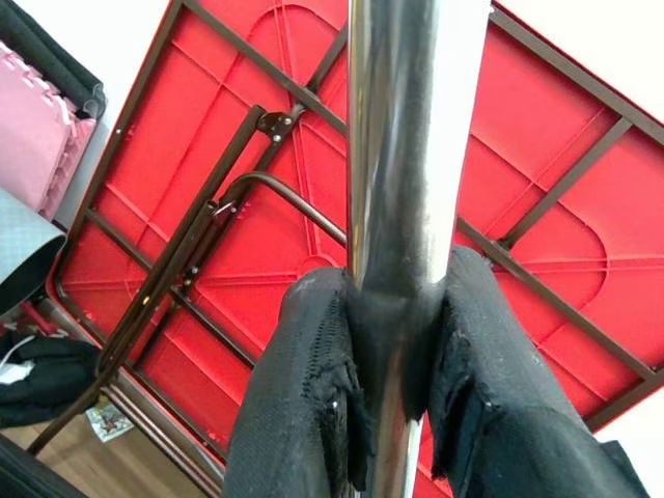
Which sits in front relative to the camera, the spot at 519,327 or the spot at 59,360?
The spot at 519,327 is closer to the camera.
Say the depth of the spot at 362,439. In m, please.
Depth: 0.068 m.
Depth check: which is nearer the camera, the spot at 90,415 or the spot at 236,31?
the spot at 236,31
